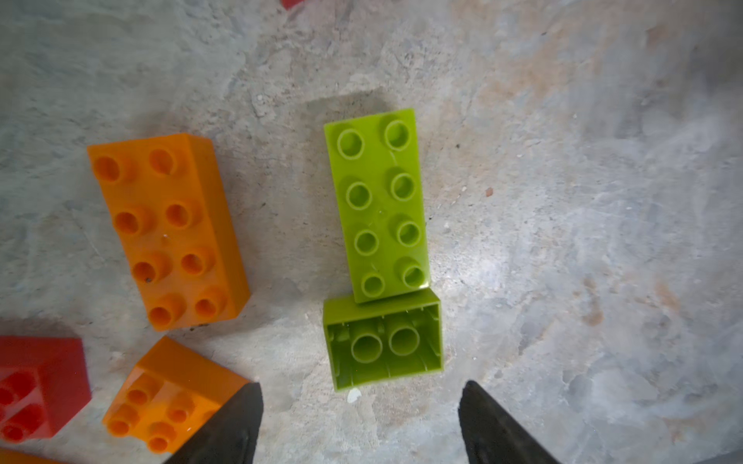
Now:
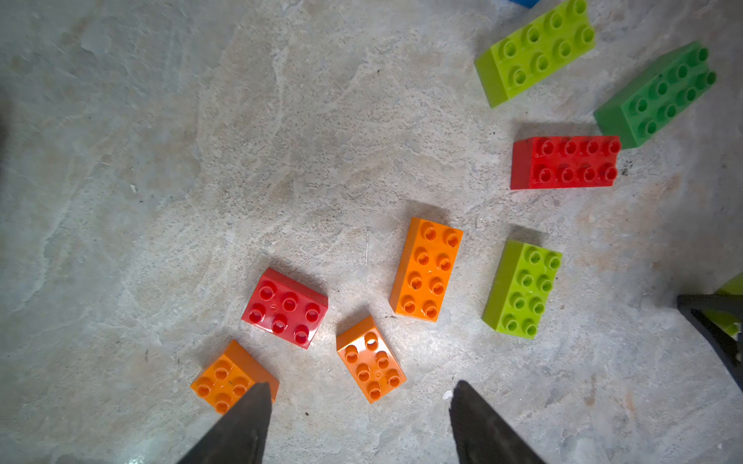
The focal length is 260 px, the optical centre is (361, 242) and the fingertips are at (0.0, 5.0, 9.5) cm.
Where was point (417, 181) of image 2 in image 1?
[97, 79]
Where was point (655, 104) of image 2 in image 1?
out of view
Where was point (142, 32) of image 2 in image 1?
out of view
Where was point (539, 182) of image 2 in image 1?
out of view
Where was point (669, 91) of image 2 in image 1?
out of view
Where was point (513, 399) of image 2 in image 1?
[462, 363]
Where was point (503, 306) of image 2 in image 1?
[346, 254]
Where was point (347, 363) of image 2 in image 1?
[124, 435]
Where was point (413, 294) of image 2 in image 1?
[156, 293]
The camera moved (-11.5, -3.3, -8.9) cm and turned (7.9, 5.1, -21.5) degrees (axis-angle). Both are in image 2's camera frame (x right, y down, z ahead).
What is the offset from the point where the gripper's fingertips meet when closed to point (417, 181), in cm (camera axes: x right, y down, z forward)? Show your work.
Same point in image 1: (97, 79)
Lens distortion: small
With the camera's turn undone = (97, 79) rotated by (-7.9, -5.1, 21.5) degrees = (150, 29)
Shift in x = 150 - 417 = -267 px
Pixels from centre = 150 - 361 = -211 px
Depth = (focal length × move right - pixels from centre × move ahead) / shift = (260 × (-11.5) - (-211) × (-8.9)) / (-267) = (-2990 - 1877.9) / (-267) = -4867.9 / (-267) = 18.2 cm
Right of the camera ≈ 4.0 cm
Down from the camera ≈ -4.0 cm
Offset = (right, down, depth) - fingertips = (4.0, -4.0, 18.2) - (0.0, 5.0, 9.5) = (4.0, -9.0, 8.7) cm
Is that point where the fingertips would close? no
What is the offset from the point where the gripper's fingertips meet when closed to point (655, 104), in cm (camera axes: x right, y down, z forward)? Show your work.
Same point in image 1: out of view, so can't triangulate
Estimated depth ≈ 17.0 cm
Right of the camera ≈ 19.3 cm
Down from the camera ≈ -8.5 cm
Offset = (right, down, depth) - fingertips = (19.3, -8.5, 17.0) - (0.0, 5.0, 9.5) = (19.3, -13.5, 7.5) cm
Is that point where the fingertips would close? no
